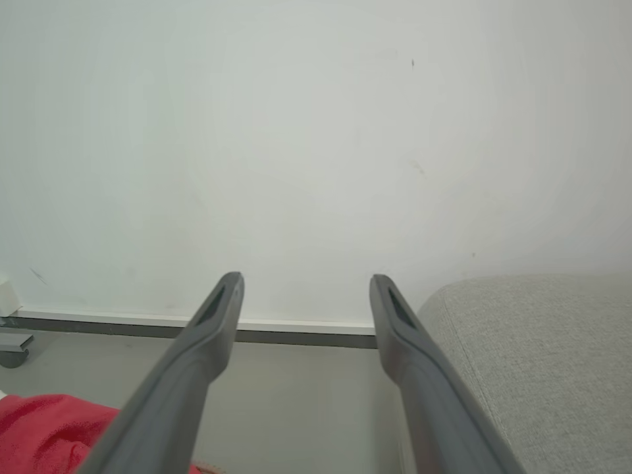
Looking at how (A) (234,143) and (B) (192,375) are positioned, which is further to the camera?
(A) (234,143)

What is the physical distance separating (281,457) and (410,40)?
28.04 inches

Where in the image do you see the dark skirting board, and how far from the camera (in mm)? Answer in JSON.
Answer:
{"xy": [299, 335], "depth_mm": 747}

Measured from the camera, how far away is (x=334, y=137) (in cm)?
57.4

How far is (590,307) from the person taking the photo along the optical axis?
0.312 metres

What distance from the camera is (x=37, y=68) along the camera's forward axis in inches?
22.68

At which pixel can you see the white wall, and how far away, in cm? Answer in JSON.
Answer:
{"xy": [311, 131], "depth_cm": 57.4}

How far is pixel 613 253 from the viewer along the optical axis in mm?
599

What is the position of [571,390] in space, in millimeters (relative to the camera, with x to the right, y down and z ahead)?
(198, 118, 234)

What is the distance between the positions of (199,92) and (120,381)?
0.633m

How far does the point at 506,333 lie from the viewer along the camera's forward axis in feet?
0.997

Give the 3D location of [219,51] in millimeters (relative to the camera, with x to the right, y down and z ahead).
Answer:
(-159, -303, 540)

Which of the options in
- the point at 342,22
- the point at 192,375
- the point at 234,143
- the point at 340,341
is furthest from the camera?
the point at 340,341

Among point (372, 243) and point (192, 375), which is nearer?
point (192, 375)

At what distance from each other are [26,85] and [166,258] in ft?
1.354

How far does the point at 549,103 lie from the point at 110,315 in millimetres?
1023

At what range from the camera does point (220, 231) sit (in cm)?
66.9

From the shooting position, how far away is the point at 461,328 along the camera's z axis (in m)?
0.339

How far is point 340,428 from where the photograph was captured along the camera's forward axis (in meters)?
0.569
